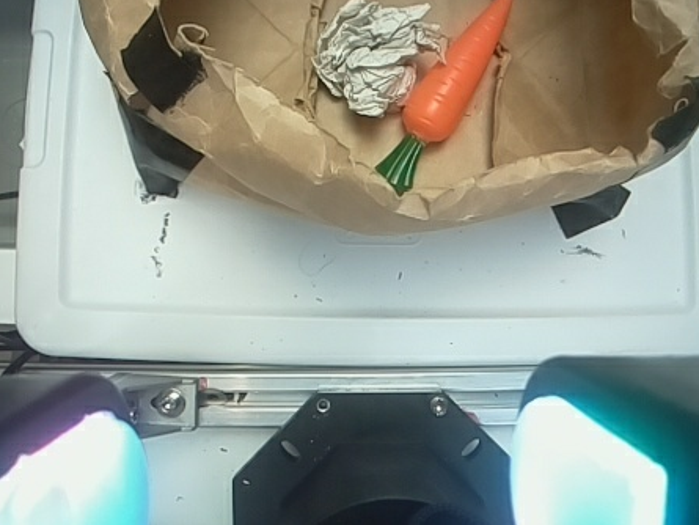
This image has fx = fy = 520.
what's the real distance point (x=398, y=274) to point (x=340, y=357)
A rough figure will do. 6 centimetres
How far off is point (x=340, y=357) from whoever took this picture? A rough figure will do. 29 centimetres
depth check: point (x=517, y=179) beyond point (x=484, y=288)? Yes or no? no
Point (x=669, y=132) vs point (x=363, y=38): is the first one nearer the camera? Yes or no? yes
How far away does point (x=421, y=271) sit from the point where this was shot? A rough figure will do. 29 centimetres
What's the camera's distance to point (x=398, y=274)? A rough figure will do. 29 centimetres
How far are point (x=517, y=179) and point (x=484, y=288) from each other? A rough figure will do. 13 centimetres
